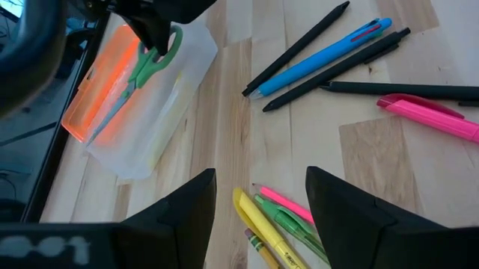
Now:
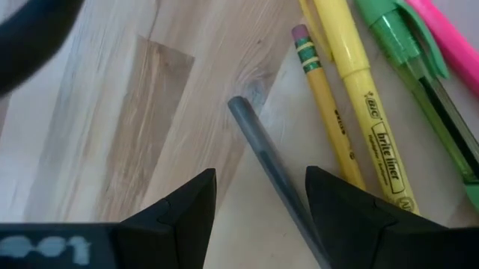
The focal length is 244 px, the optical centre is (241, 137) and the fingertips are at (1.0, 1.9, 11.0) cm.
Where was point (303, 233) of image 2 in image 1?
out of view
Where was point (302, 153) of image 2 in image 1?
out of view
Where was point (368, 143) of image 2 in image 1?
out of view
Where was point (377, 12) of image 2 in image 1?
[273, 214]
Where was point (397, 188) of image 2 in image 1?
out of view
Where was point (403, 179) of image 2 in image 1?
out of view
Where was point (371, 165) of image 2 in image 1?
out of view
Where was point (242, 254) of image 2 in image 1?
out of view
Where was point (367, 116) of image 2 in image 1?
[292, 266]
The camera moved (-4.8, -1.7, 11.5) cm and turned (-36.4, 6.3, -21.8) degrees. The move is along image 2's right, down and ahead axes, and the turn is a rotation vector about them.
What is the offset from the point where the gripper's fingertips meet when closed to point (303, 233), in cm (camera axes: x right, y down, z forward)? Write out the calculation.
Match in image 1: out of view, so can't triangulate
Depth ≈ 11.2 cm
Right of the camera = (x - centre x) · depth / focal length = (303 - 241) · 11.2 / 244 = 2.8 cm
Down from the camera = (y - centre y) · depth / focal length = (233 - 137) · 11.2 / 244 = 4.4 cm
Offset = (right, down, depth) - fingertips = (2.8, 4.4, 11.2) - (1.0, 1.9, 11.0) = (1.8, 2.5, 0.2) cm
Between the fingers? no
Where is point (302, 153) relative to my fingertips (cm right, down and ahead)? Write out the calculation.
Match in image 1: out of view, so can't triangulate
Depth ≈ 11.2 cm
Right of the camera = (x - centre x) · depth / focal length = (302 - 241) · 11.2 / 244 = 2.8 cm
Down from the camera = (y - centre y) · depth / focal length = (153 - 137) · 11.2 / 244 = 0.7 cm
Offset = (right, down, depth) - fingertips = (2.8, 0.7, 11.2) - (1.0, 1.9, 11.0) = (1.8, -1.2, 0.2) cm
Between the fingers? maybe
